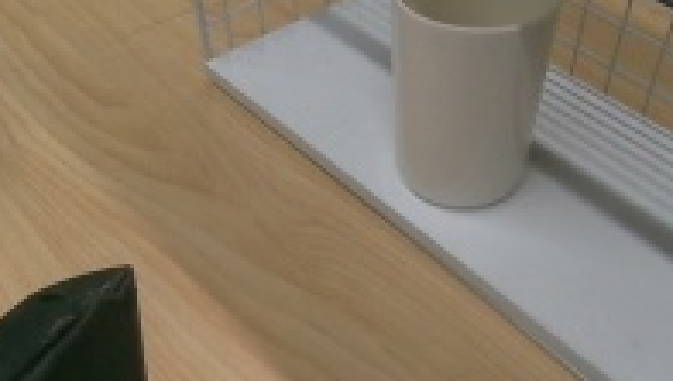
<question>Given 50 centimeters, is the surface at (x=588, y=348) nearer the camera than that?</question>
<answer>yes</answer>
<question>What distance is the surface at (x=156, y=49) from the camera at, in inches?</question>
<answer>about 19.5 inches</answer>
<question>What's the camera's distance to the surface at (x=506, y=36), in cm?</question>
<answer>about 28.5 centimeters</answer>
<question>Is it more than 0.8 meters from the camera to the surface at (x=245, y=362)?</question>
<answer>no</answer>
